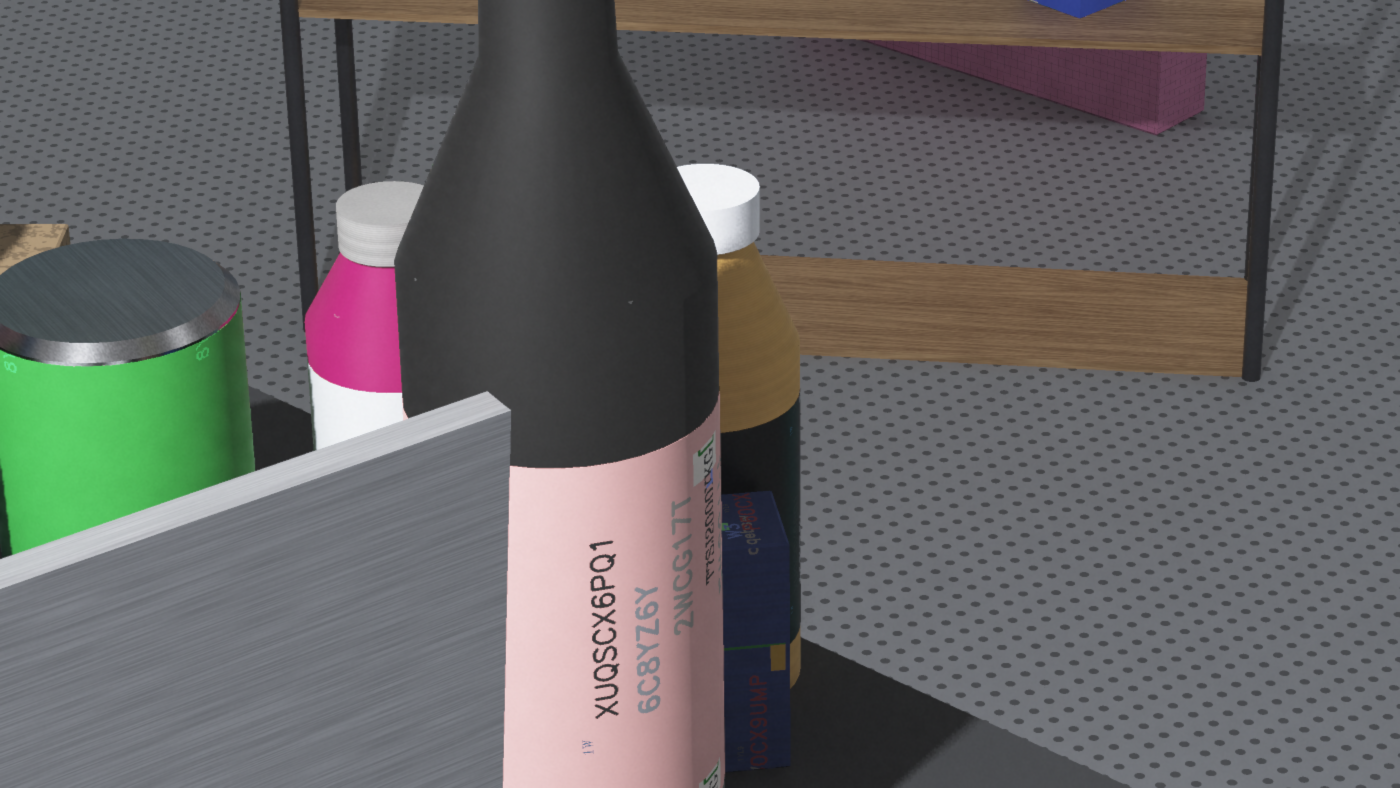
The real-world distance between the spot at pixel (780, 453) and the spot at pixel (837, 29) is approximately 79 inches.
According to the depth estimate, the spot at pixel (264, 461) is 46 inches from the camera.
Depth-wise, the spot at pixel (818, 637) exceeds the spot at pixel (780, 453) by 67 inches.
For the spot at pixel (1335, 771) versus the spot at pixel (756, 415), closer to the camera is the spot at pixel (756, 415).
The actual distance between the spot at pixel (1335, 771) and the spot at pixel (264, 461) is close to 60 inches.
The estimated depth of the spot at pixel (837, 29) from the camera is 117 inches.
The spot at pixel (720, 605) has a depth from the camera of 35 inches.
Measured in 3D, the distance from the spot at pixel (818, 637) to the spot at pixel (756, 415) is 68 inches.
